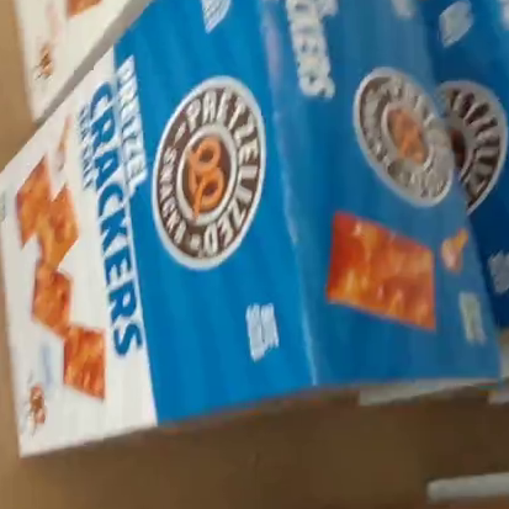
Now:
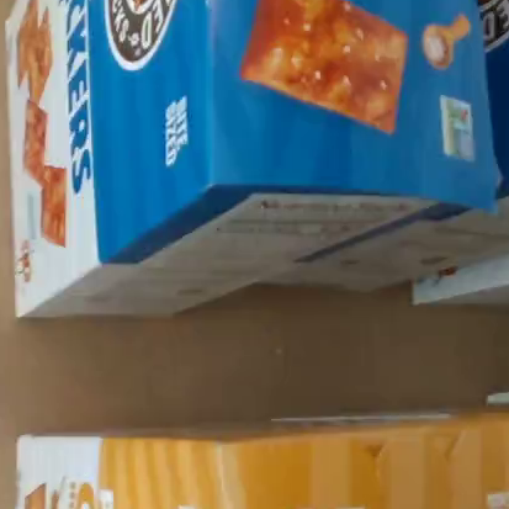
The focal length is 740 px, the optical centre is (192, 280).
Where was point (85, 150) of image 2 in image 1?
[133, 323]
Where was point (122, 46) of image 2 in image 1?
[179, 245]
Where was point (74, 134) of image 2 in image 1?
[115, 305]
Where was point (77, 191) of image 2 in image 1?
[120, 355]
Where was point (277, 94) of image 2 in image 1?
[354, 309]
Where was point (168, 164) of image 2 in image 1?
[253, 357]
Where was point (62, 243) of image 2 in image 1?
[98, 396]
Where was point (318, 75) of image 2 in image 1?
[380, 292]
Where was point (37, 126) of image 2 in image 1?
[55, 286]
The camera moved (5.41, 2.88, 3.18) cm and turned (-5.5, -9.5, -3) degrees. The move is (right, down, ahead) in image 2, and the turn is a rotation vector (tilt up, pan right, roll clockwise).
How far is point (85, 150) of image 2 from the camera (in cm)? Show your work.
Match in image 1: (133, 323)
Lens distortion: small
Without the rotation = (133, 323) rotated by (5.5, 9.5, 3) degrees = (256, 252)
Shift in x = 256 − 85 = 171 px
Pixels from centre = 256 − 192 = 64 px
Depth = (focal length × move right − pixels from centre × move ahead) / shift = (740 × 5.41 − 64 × 3.18) / 171 = (4003.4 − 203.52) / 171 = 3799.88 / 171 = 22.2 cm
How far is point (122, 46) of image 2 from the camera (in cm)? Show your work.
Match in image 1: (179, 245)
Lens distortion: small
Without the rotation = (179, 245) rotated by (5.5, 9.5, 3) degrees = (307, 175)
Shift in x = 307 − 122 = 185 px
Pixels from centre = 307 − 192 = 115 px
Depth = (focal length × move right − pixels from centre × move ahead) / shift = (740 × 5.41 − 115 × 3.18) / 185 = (4003.4 − 365.7) / 185 = 3637.7 / 185 = 19.7 cm
